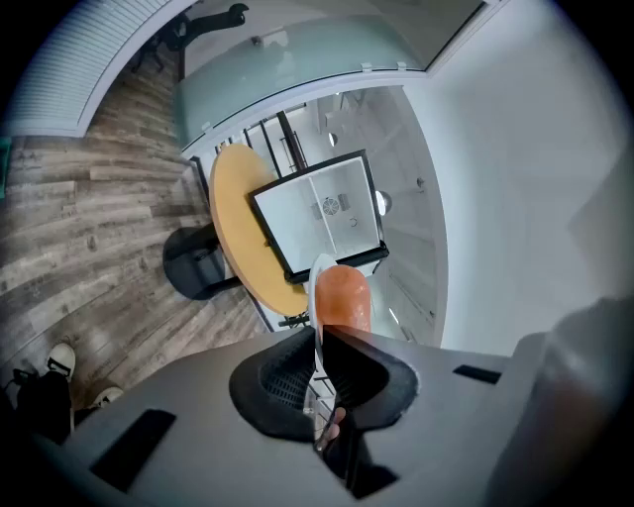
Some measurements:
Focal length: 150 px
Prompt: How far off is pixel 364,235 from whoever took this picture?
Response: Its depth is about 75.2 centimetres.

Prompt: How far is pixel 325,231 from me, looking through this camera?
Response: Approximately 82.1 centimetres.

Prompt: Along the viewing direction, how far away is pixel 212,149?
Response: Pixel 212,149 sits about 106.2 centimetres away.

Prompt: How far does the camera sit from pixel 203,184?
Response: 117.0 centimetres.

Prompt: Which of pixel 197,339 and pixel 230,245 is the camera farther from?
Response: Pixel 197,339, it's more distant.

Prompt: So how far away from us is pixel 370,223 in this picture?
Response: Looks like 64.0 centimetres.

